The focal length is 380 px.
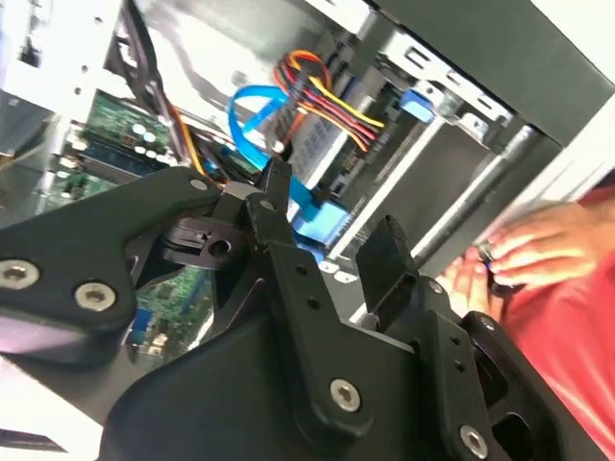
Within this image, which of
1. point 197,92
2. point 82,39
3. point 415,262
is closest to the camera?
point 82,39

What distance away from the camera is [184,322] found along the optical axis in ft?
1.383

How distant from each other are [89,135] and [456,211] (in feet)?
0.952

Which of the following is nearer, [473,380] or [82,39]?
[473,380]

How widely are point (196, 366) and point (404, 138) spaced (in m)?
0.176

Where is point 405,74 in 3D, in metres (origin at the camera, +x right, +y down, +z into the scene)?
(0.050, -0.077, 0.191)

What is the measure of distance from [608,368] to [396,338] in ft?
2.127

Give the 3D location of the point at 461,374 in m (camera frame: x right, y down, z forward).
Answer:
(0.034, 0.032, 0.083)

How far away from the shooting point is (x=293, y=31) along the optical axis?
308 millimetres

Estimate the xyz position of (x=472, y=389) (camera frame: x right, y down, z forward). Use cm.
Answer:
(3.6, 3.5, 8.1)

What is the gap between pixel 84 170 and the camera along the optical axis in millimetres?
318

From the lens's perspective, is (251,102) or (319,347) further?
(251,102)

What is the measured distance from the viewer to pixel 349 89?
0.231 metres

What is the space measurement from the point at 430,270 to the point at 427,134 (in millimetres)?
87

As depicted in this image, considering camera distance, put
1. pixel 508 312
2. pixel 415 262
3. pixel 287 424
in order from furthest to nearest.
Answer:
pixel 508 312 → pixel 415 262 → pixel 287 424

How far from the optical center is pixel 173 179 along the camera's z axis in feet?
0.345

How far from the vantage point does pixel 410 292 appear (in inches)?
4.83

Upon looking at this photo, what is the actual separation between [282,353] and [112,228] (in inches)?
1.73

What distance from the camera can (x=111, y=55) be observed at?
0.213 metres

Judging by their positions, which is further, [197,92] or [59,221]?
[197,92]

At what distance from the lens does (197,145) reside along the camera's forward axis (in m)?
0.282

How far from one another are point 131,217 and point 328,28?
0.281 meters

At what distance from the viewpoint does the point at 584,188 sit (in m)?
0.469
